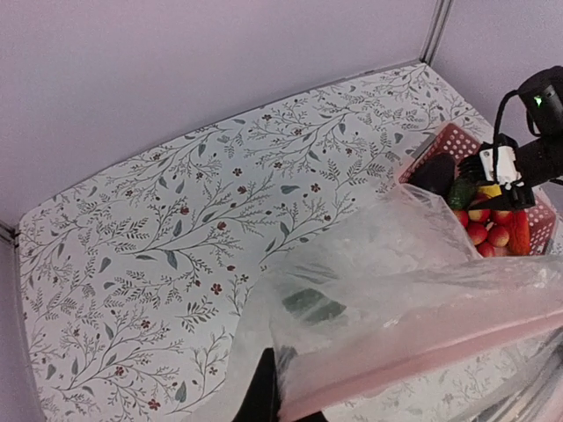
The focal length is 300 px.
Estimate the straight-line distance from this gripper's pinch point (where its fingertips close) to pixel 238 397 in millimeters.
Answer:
327

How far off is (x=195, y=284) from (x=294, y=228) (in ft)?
0.590

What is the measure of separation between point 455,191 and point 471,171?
0.129 m

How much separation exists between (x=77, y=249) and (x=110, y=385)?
0.832 ft

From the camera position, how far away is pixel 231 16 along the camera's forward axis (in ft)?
1.423

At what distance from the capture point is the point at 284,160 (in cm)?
54.6

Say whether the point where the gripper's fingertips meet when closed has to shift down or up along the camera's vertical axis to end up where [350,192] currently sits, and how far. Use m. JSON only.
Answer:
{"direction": "up", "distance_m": 0.078}

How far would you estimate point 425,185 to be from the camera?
44.5 centimetres

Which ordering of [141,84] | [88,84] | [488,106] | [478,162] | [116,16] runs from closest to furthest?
[478,162], [116,16], [88,84], [141,84], [488,106]

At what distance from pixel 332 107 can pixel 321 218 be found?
26.6 centimetres

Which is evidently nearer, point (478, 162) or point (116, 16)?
point (478, 162)

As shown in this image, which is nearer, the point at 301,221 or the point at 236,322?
the point at 236,322

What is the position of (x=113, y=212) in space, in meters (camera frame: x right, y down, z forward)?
(-0.308, 0.010, 0.505)

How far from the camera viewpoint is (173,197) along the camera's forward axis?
515mm

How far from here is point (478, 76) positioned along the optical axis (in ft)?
2.005

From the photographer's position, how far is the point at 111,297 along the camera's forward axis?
0.429 m

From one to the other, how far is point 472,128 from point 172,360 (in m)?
0.763

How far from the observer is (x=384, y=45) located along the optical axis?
0.645 m

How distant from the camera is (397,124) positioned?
589 millimetres

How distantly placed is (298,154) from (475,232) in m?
0.340

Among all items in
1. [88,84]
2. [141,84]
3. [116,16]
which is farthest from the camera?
[141,84]

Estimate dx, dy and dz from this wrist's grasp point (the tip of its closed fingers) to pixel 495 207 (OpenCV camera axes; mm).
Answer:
(290, -52, 236)

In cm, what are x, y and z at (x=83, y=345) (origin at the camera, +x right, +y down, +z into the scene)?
(-32.3, 22.8, 38.8)

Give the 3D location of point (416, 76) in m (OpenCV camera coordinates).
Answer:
(0.358, -0.341, 0.673)

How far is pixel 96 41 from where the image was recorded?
353 millimetres

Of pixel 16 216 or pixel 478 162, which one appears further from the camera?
pixel 16 216

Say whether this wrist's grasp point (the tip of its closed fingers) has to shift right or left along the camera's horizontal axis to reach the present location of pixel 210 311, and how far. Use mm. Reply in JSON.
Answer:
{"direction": "left", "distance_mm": 102}
